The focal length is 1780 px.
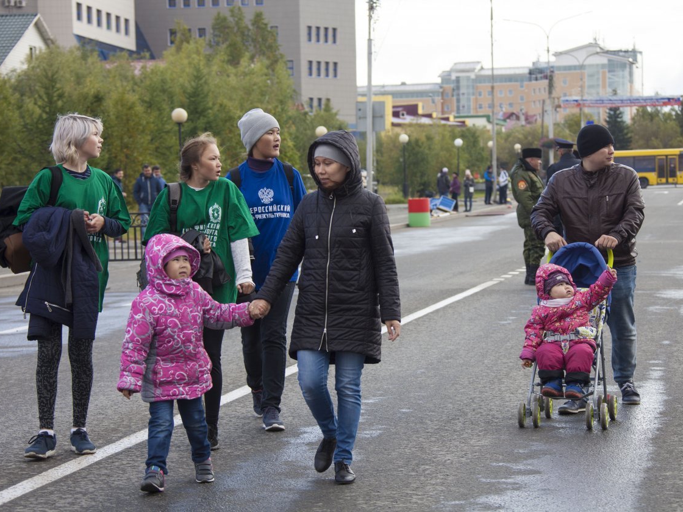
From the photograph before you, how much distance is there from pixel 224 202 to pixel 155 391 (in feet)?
5.51

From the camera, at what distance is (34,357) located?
16438mm

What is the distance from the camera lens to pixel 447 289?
25.2 metres

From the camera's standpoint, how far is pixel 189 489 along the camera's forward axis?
8.87 m

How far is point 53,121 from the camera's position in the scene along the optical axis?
184ft

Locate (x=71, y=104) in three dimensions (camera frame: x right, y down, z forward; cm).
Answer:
(-893, -501, 5872)

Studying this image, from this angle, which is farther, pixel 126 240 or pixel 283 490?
pixel 126 240

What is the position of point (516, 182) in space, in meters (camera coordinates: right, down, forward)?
(2.35, -0.99, 23.83)

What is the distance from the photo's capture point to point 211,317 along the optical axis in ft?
29.5

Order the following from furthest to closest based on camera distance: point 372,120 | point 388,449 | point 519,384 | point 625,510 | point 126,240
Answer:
point 372,120, point 126,240, point 519,384, point 388,449, point 625,510

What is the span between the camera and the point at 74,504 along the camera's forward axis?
8497 mm

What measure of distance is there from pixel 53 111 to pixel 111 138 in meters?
2.02

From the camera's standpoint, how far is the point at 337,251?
353 inches

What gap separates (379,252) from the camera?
8983 mm

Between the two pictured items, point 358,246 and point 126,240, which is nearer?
point 358,246

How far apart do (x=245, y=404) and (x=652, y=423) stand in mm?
2911

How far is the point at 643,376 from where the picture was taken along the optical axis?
13.7 m

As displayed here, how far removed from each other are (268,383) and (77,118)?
2.04m

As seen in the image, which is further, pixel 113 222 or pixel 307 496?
pixel 113 222

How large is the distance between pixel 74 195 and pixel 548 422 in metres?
3.37

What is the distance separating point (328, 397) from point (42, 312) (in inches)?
71.6

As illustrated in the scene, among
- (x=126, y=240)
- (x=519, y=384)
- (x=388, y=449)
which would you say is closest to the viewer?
(x=388, y=449)

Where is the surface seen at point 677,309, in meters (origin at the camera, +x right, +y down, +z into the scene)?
(3.90, 0.63, 20.59)
